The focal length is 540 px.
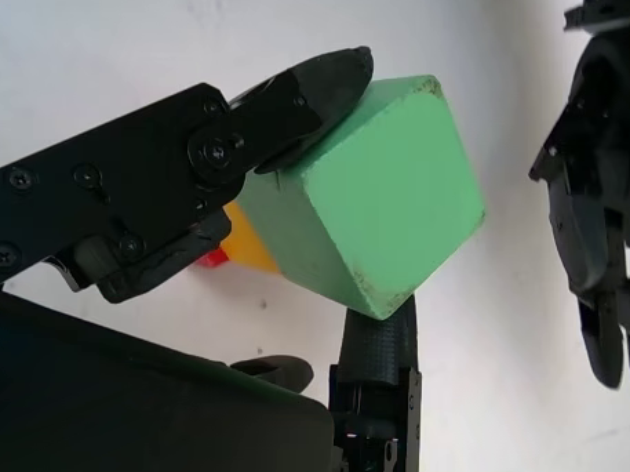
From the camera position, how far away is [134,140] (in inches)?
3.21

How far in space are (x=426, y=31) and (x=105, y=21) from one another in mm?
188

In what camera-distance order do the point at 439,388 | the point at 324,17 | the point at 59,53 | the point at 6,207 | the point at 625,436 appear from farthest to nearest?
the point at 625,436, the point at 439,388, the point at 324,17, the point at 59,53, the point at 6,207

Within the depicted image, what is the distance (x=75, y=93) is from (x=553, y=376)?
414 mm

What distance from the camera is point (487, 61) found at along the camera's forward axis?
1.196ft

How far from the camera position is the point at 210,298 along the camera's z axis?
0.281m

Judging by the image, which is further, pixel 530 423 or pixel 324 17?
pixel 530 423

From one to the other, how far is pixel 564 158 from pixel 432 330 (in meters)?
0.141

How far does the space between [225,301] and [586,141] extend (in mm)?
204

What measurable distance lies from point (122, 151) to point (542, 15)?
38.3cm

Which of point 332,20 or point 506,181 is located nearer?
point 332,20

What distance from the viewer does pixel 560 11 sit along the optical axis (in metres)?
0.398

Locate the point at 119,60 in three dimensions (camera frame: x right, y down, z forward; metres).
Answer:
(-0.087, -0.078, 0.242)

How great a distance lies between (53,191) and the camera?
0.240 feet

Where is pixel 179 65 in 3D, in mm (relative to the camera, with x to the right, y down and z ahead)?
(-64, -80, 257)

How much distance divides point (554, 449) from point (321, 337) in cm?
27.9

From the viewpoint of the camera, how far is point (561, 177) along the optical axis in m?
0.288

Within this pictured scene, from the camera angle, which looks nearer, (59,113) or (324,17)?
(59,113)

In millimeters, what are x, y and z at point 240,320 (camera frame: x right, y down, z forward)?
(-41, 46, 292)

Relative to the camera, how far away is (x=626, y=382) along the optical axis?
517 mm

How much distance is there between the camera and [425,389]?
0.374 meters

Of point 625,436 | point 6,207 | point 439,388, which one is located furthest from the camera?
point 625,436

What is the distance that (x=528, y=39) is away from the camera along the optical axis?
383 mm
